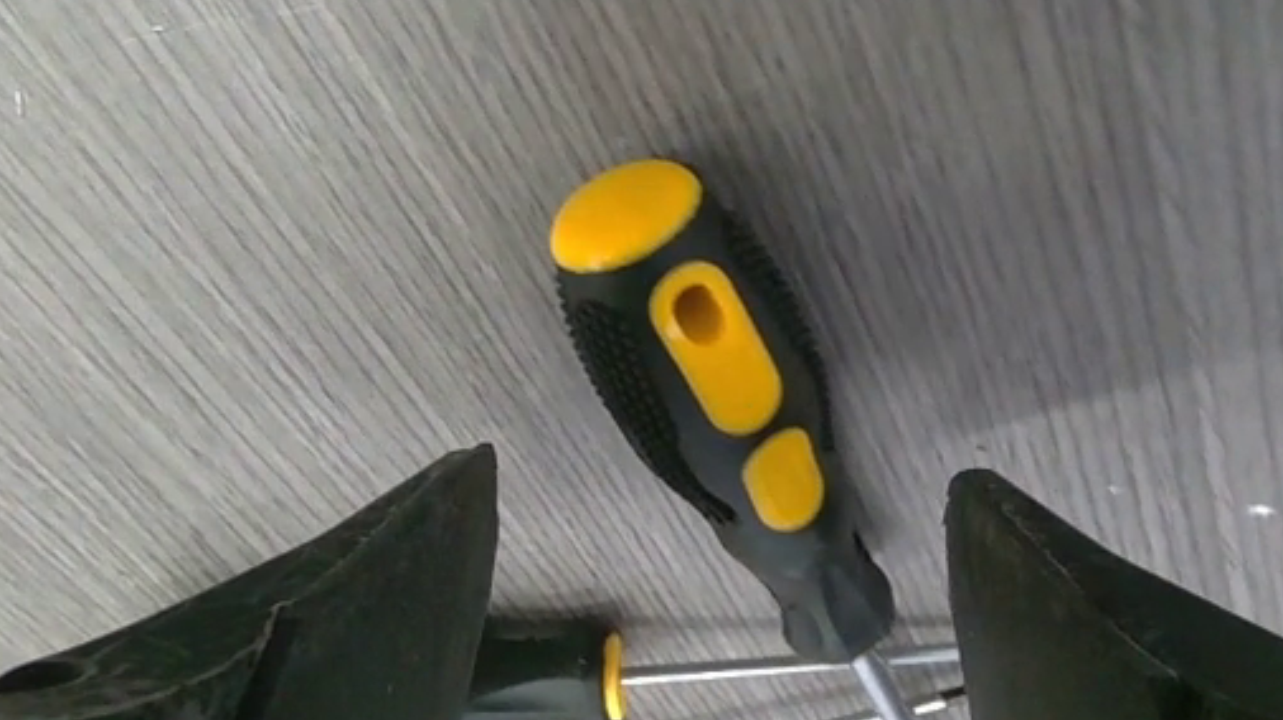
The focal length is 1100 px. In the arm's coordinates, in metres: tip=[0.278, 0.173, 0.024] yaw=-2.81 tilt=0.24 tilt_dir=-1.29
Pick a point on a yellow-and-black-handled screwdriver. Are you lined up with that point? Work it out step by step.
Yellow-and-black-handled screwdriver: at (711, 348)
Where the gripper would land: (716, 475)
Gap right in the picture ≈ 0.000 m
Gap up in the picture ≈ 0.030 m
Picture right, in the arm's axes = (cos(yaw), sin(yaw)) = (cos(-2.81), sin(-2.81)) = (-0.946, -0.326)
Picture up, in the arm's axes = (-sin(yaw), cos(yaw)) = (0.326, -0.946)
Move = gap right * picture right + gap up * picture up = 0.000 * (-0.946, -0.326) + 0.030 * (0.326, -0.946) = (0.010, -0.028) m
Goal = tip + move = (0.278, 0.173) + (0.010, -0.028) = (0.288, 0.145) m
Length of the move = sqrt(0.010^2 + (-0.028)^2) = 0.030 m
Lined up (within 0.02 m)? 0.030 >= 0.02, so no
